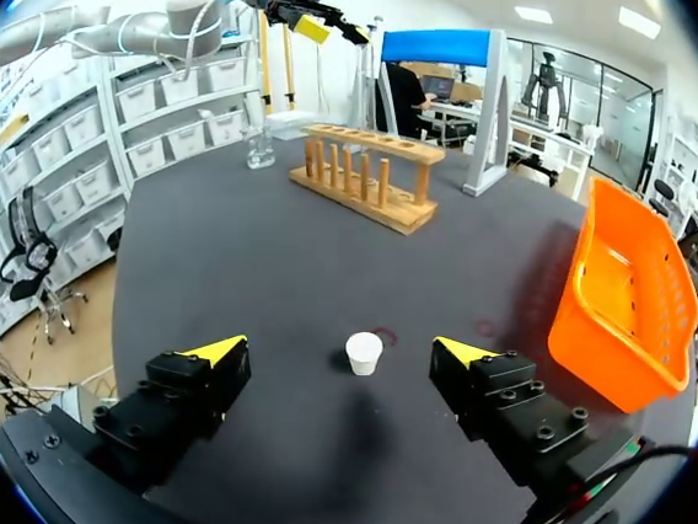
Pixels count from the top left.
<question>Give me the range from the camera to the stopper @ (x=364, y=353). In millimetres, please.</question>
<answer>Estimated at 145 millimetres.</answer>
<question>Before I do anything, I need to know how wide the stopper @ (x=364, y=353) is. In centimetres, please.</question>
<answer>About 2.1 centimetres, judging by the image.</answer>
